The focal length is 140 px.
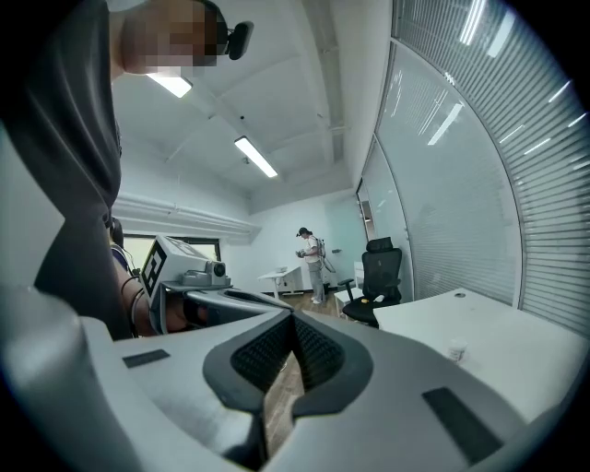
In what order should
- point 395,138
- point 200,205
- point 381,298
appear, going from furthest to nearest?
point 200,205 → point 381,298 → point 395,138

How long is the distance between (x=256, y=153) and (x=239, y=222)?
5.141 feet

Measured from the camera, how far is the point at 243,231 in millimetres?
3599

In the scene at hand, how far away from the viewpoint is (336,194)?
336.0 centimetres

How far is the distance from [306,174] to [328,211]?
1.23 metres

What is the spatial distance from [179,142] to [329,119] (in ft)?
8.42

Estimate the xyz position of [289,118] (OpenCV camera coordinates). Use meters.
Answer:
(-0.127, -2.106, 1.999)

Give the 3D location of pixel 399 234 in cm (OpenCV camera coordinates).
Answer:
(115.3, -4.8, 135.6)

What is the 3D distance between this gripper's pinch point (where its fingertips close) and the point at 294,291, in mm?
3635

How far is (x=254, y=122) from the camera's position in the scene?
1.91 metres

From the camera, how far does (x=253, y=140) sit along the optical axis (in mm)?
2186

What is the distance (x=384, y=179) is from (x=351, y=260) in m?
2.12

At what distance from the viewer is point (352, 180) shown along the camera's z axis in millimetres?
3115

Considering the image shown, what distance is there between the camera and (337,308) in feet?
6.57

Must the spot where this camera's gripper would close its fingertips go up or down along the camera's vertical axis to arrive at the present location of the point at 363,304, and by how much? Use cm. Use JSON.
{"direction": "down", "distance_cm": 65.4}

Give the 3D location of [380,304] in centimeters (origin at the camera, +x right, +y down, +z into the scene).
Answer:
(86.9, 68.1, 124.5)

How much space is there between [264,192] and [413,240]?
377.1 centimetres

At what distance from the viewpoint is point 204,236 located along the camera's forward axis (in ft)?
8.41

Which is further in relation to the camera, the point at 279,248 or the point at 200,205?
the point at 279,248

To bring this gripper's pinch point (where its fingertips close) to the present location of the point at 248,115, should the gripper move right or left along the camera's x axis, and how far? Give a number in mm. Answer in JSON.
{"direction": "left", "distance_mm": 760}

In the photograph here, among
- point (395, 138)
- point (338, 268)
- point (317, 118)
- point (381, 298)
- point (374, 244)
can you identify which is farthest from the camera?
point (338, 268)

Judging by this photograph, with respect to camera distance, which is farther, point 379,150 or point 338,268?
point 338,268

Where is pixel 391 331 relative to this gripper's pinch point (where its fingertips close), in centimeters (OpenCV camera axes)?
(39.0, 32.0, 33.2)

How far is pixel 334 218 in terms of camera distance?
10.935ft

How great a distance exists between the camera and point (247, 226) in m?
3.39

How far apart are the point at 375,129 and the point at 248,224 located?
3070 millimetres

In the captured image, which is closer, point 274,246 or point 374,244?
point 374,244
